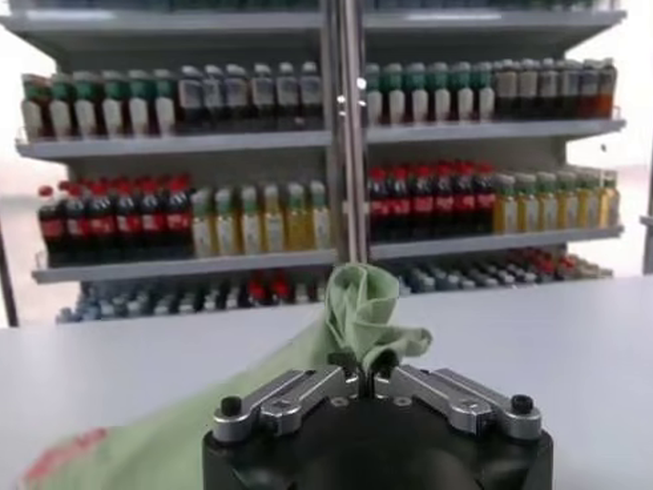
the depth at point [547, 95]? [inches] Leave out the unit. 54.9
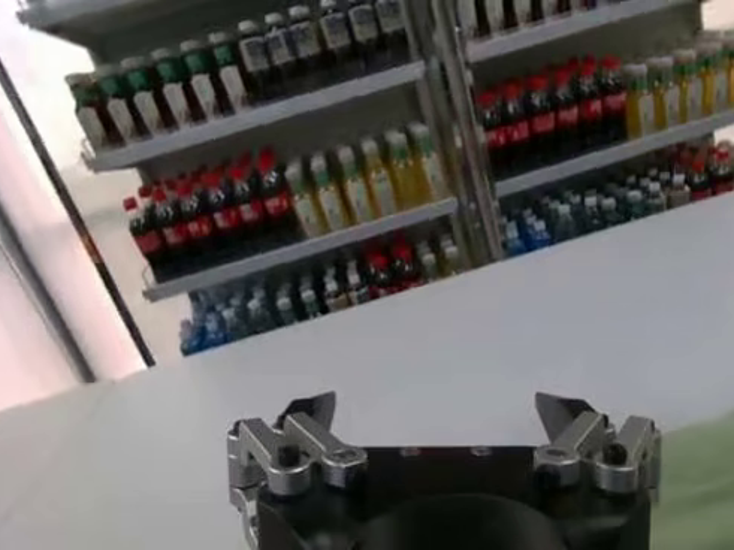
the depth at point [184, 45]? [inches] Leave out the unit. 48.8
